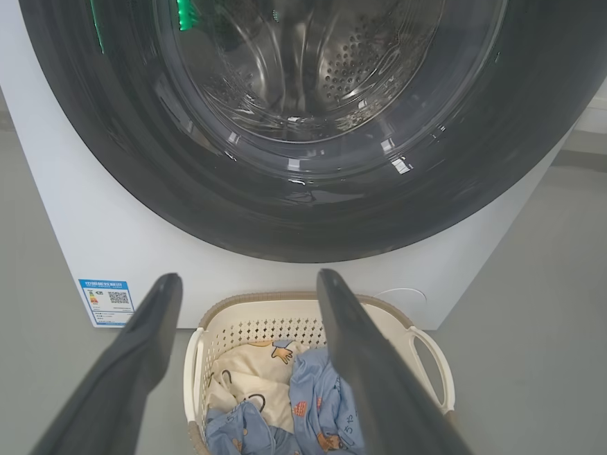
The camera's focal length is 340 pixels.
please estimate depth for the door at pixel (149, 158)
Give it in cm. About 30.8 centimetres
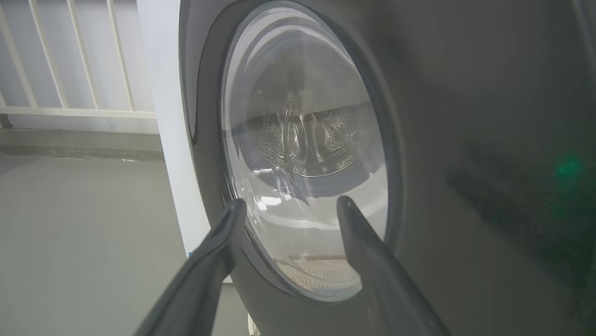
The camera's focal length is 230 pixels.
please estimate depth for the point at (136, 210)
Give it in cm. About 87.7 centimetres
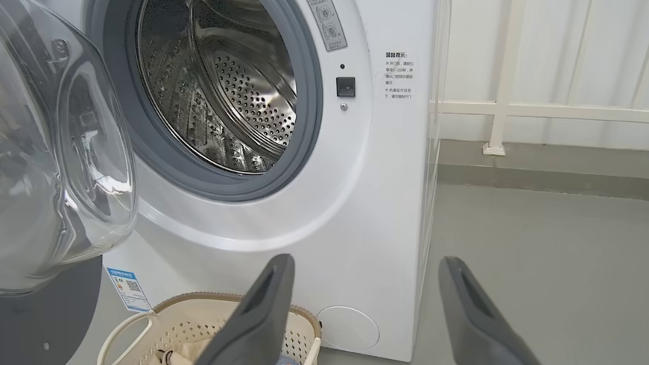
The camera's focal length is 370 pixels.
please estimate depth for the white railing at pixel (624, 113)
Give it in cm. About 97.0 centimetres
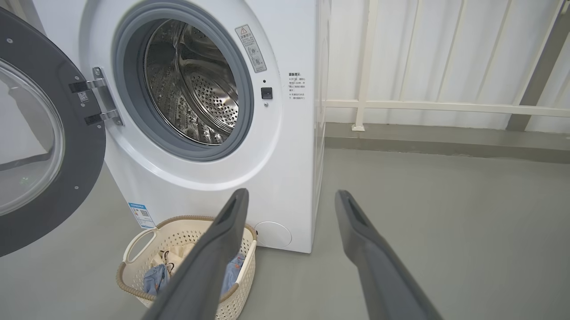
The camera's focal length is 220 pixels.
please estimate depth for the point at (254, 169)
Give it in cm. About 51.3 centimetres
